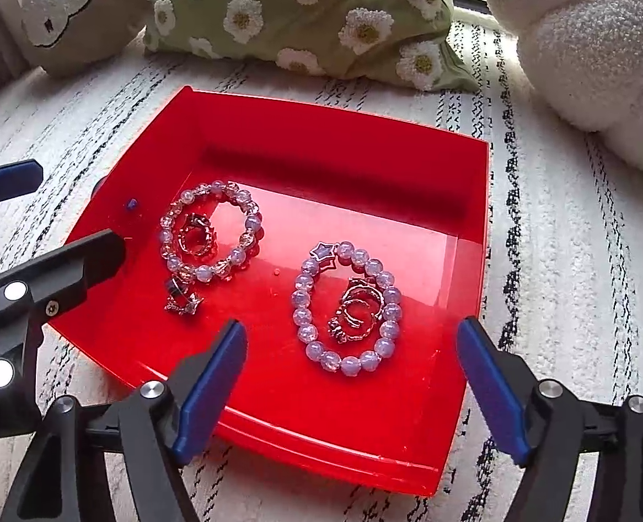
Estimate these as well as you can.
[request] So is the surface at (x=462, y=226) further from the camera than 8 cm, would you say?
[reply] yes
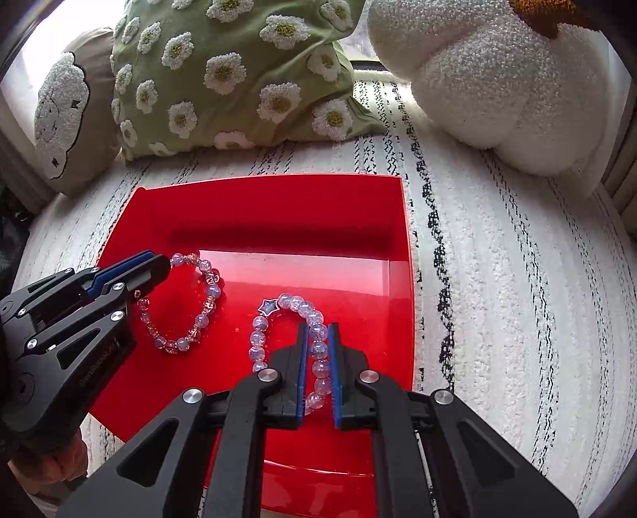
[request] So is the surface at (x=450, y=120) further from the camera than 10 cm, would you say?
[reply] yes
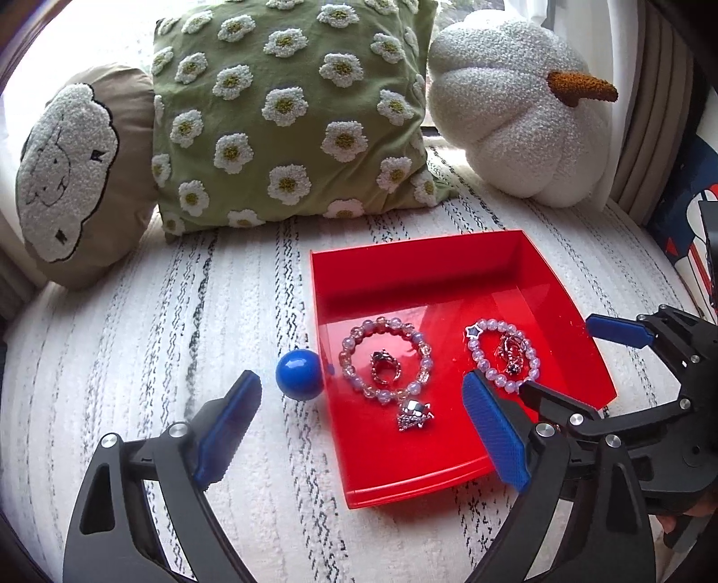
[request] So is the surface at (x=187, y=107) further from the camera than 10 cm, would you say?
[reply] yes
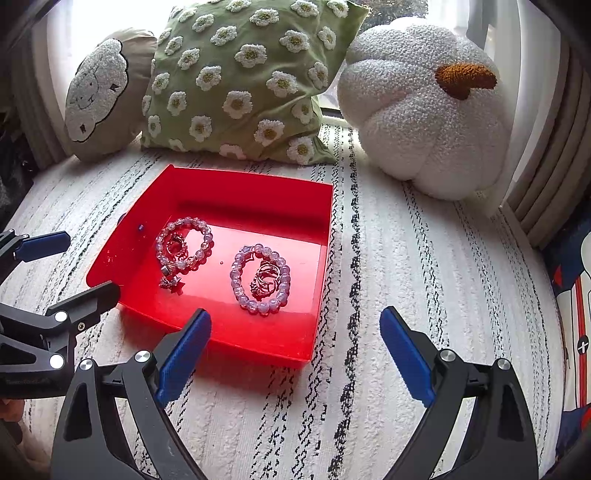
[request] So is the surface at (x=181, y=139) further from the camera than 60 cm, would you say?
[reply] no
